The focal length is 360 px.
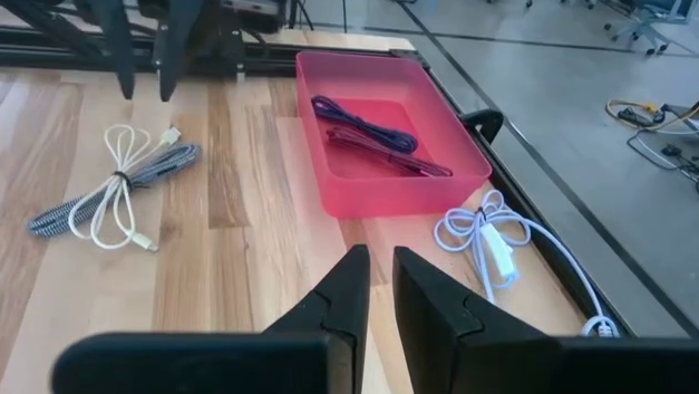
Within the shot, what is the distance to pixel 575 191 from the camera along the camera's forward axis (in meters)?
2.196

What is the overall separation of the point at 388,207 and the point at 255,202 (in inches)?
5.50

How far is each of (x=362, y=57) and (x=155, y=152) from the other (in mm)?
314

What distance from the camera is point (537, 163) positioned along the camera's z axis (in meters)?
2.323

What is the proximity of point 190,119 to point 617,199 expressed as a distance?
2.559 meters

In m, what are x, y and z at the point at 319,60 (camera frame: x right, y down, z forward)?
(-0.043, -0.194, 0.517)

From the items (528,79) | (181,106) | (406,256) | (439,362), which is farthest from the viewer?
(528,79)

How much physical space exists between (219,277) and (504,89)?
312.2cm

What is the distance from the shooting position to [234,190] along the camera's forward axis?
38.6 cm

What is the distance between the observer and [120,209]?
0.341 m

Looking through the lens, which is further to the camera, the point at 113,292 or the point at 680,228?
the point at 680,228

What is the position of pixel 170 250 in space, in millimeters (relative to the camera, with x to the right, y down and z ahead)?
(-161, 48, 323)

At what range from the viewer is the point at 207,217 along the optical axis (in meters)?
0.356

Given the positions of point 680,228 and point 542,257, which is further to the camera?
point 680,228

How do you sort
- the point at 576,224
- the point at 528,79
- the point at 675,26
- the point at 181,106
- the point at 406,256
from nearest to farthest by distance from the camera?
the point at 406,256 < the point at 181,106 < the point at 576,224 < the point at 528,79 < the point at 675,26

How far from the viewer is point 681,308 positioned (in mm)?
1718

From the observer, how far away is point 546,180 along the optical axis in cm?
221.8

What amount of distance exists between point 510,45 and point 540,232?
12.744ft

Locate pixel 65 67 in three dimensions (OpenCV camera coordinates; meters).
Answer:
(-0.368, -0.167, 0.464)

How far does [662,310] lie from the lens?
5.527 ft

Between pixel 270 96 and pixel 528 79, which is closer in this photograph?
pixel 270 96

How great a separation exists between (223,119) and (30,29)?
0.958 ft

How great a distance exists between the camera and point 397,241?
0.381 m
